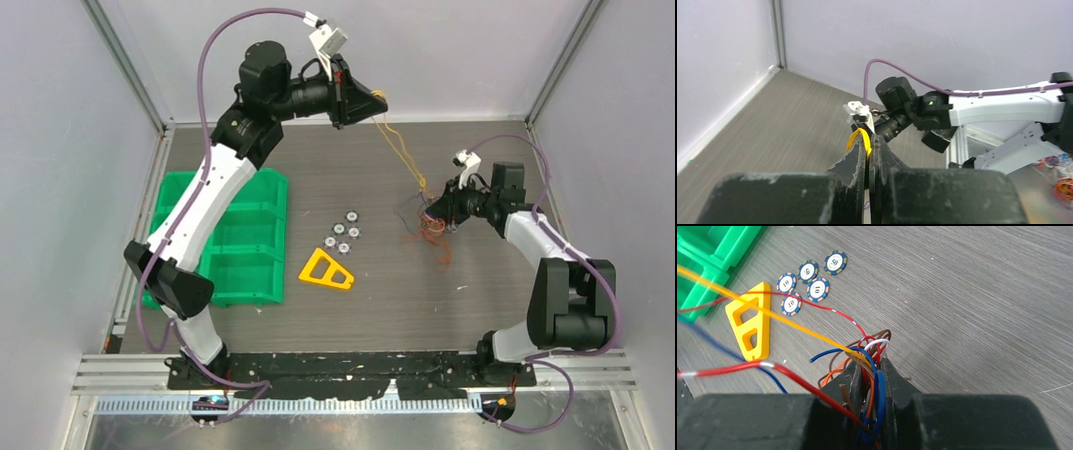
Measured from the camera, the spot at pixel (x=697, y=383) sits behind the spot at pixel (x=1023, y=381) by 18.0 centimeters.
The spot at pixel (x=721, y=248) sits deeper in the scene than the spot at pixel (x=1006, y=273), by 12.7 centimeters.
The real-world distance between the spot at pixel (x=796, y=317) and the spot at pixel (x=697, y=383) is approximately 25.3 centimeters.
